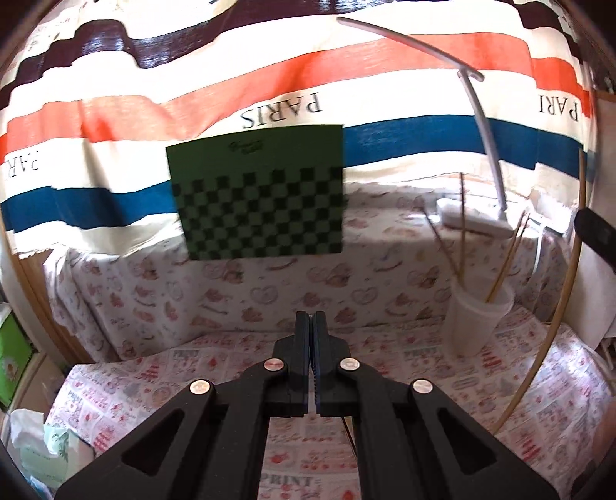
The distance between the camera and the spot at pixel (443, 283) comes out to 30.5cm.
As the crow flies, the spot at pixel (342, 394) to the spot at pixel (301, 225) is 18.2cm.
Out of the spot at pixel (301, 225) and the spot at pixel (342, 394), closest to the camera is the spot at pixel (342, 394).
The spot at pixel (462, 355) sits 26.5cm from the camera.
